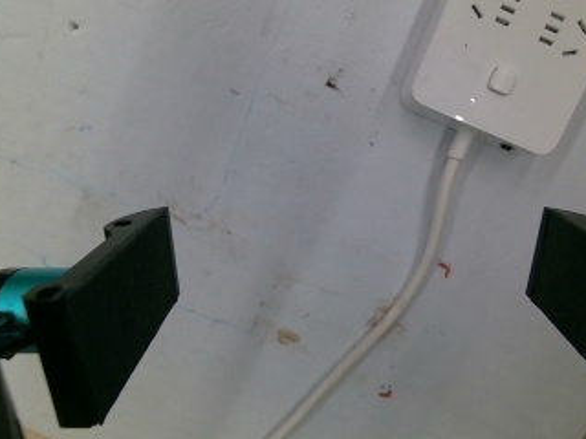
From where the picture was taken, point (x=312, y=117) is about 241 mm away.
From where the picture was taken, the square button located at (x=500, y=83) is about 200 mm away.
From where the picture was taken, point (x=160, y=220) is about 97 mm away.
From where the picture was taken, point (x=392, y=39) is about 229 mm away.
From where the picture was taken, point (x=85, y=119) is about 251 mm away.
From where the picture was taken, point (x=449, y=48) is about 201 mm away.
